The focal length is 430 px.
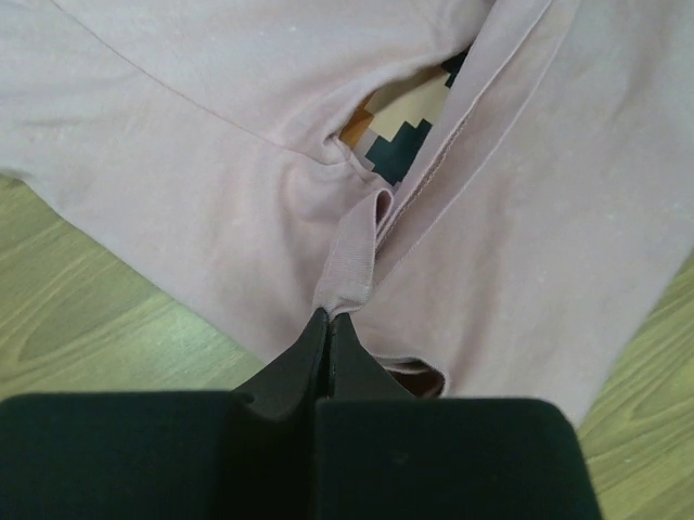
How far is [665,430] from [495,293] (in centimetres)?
12.6

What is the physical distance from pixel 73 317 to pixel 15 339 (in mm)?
32

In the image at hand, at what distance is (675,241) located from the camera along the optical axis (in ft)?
0.711

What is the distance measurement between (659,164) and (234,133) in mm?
217

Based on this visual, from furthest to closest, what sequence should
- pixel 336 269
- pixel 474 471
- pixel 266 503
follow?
pixel 336 269 → pixel 266 503 → pixel 474 471

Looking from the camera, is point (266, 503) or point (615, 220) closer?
point (266, 503)

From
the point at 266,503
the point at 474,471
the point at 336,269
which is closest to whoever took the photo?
the point at 474,471

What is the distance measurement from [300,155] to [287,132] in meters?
0.013

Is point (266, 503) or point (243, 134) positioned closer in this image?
point (266, 503)

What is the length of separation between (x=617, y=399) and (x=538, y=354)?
0.056 m

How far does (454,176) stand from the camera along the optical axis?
0.668ft

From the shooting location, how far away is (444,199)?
20.2 centimetres

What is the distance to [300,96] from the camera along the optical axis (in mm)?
214

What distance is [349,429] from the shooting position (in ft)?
0.103

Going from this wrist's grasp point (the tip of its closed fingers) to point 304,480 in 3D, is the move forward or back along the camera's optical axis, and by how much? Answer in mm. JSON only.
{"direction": "back", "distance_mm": 93}

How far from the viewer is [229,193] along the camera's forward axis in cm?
21.8

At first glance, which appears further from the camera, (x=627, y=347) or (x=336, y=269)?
(x=627, y=347)

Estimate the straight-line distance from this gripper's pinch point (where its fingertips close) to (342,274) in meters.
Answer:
0.017

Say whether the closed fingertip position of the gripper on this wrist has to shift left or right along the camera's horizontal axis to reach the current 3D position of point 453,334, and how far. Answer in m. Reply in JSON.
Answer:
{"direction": "right", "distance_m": 0.059}

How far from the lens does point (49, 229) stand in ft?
0.708

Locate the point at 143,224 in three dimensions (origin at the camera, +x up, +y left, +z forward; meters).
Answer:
(0.021, 0.106, 0.217)

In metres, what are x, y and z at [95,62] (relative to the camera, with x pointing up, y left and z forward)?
(0.104, 0.130, 0.214)

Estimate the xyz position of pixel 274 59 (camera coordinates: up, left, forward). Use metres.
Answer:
(0.106, 0.038, 0.216)

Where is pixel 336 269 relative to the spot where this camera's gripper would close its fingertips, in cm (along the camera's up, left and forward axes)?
(1.7, -0.1, 1.0)

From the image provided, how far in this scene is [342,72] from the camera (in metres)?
0.211

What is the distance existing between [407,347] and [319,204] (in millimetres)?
85

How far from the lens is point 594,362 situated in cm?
22.0
